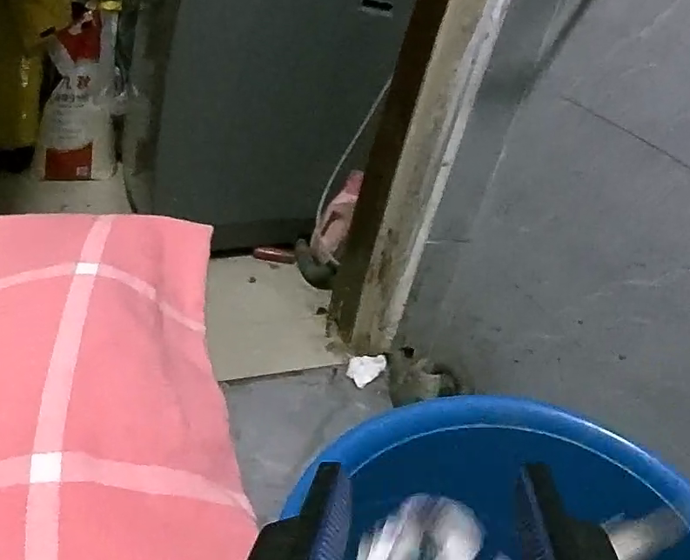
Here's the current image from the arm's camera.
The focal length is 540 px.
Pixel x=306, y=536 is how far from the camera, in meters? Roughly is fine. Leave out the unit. 0.09
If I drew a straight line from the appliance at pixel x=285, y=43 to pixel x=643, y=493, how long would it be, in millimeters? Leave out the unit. 951
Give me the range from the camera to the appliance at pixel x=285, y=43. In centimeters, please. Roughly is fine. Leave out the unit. 96
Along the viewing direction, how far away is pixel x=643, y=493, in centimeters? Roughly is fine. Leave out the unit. 29
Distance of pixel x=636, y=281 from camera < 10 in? no
